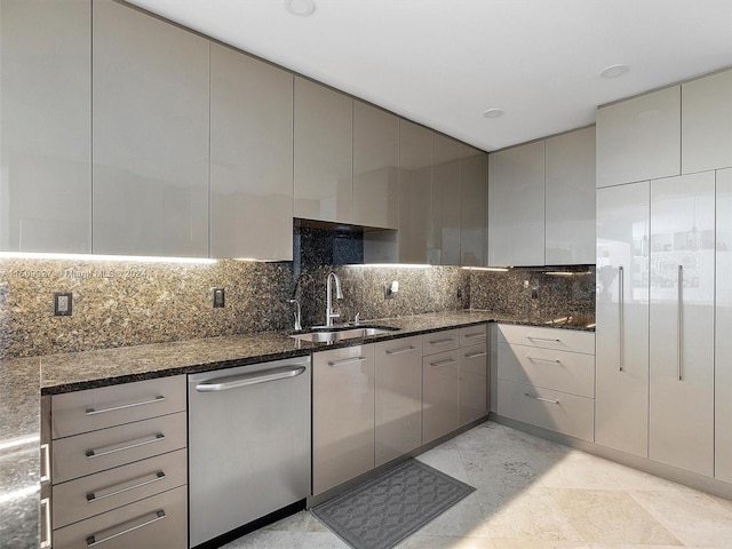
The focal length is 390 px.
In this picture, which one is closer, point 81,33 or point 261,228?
point 81,33

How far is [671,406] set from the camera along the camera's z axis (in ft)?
8.25

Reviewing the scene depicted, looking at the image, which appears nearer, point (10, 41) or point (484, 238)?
point (10, 41)

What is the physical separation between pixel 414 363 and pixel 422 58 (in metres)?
1.92

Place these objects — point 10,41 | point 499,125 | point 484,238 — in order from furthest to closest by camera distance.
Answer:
point 484,238, point 499,125, point 10,41

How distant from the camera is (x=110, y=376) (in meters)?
1.49

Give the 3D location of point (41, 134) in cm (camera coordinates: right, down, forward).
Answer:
(-132, -57, 159)

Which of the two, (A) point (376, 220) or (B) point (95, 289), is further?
(A) point (376, 220)

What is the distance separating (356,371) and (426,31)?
6.22 feet

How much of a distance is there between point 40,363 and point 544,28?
9.28 feet

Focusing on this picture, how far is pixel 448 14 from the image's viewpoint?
6.08 feet

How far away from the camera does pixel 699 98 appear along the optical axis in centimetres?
242

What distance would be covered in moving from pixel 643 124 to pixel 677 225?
0.73 metres

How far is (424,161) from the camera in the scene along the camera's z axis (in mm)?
3285

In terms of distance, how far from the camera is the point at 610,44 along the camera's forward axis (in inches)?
82.1

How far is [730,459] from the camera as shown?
2.31m

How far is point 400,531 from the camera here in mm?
2023

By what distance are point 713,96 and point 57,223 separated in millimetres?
3589

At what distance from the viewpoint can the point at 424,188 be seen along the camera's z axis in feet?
10.8

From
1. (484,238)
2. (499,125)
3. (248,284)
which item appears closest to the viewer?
(248,284)

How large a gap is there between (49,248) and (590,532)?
2.90m

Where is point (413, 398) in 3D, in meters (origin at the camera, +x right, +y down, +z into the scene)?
(0.33, 0.87, 2.74)

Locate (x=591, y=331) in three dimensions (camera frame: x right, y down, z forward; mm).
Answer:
(1670, 419, 2883)
